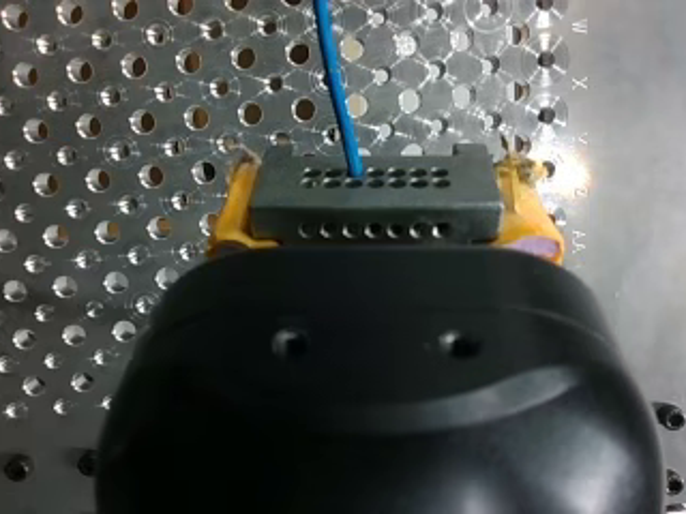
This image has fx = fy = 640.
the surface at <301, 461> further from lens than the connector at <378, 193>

no

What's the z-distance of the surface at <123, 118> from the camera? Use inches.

Its depth is about 9.5 inches.

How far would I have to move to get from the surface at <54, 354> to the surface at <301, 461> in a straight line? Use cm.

Looks like 22.5 centimetres.

